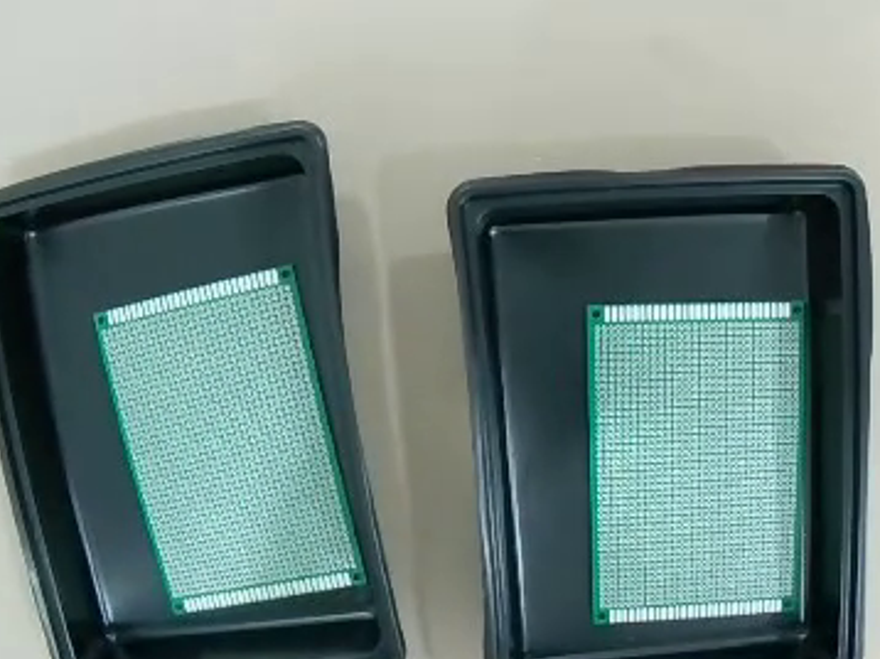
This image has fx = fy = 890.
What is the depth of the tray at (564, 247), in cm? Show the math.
Real size ≈ 13.4 cm
Opposite edges: (478, 455), (865, 424)
Apparent size = √((865 − 478)² + (455 − 424)²) = 388 px
Depth = focal length × real size ÷ apparent size = 890 × 13.4 ÷ 388 = 30.7 cm
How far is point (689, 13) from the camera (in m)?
0.285
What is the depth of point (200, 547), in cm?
32.0
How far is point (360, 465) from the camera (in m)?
0.289
